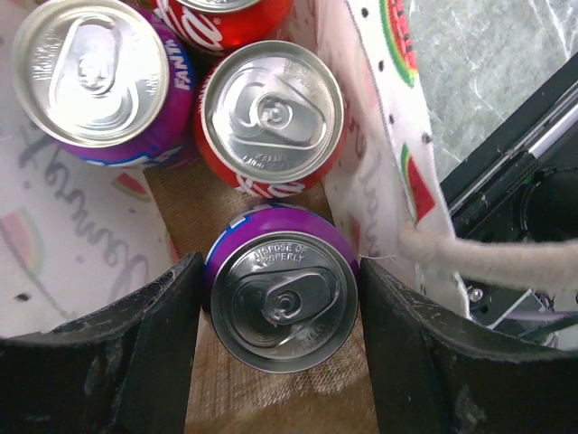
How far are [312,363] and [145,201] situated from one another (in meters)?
0.151

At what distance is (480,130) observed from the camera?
10.49 inches

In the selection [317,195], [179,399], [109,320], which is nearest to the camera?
[109,320]

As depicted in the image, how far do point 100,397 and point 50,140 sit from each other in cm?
14.9

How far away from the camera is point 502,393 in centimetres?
5.2

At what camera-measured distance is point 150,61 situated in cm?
12.8

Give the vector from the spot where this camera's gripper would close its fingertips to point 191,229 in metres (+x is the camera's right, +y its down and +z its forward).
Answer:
(-0.069, -0.012, 0.096)

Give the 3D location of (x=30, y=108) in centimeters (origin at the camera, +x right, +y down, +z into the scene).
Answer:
(-9.4, -4.0, 12.7)

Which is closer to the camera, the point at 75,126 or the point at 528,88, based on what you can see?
the point at 75,126

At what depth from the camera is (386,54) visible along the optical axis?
0.122 metres

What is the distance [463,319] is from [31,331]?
134 mm

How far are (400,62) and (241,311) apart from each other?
0.103m

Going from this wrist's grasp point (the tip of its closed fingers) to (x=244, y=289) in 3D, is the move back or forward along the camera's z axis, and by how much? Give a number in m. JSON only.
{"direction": "back", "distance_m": 0.022}

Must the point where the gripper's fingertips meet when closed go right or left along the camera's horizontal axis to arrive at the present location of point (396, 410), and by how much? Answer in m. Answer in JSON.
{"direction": "right", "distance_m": 0.028}

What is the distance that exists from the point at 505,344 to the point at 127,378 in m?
0.075

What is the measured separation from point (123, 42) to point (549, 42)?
30.1 centimetres

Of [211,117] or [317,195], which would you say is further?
[317,195]

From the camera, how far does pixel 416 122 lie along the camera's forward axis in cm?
12.2

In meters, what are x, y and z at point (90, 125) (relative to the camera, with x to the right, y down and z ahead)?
(-0.073, -0.035, 0.130)

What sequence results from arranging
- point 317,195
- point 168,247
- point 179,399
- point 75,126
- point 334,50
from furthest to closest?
point 317,195 → point 168,247 → point 334,50 → point 75,126 → point 179,399

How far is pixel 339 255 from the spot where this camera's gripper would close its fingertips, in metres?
0.026

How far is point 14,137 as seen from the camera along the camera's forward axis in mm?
144

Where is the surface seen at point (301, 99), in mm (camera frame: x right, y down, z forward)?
(5, -46, 137)

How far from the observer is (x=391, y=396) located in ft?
0.326

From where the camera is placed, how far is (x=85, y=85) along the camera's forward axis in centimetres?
12.7

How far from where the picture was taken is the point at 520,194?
260mm

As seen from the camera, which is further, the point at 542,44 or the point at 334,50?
the point at 542,44
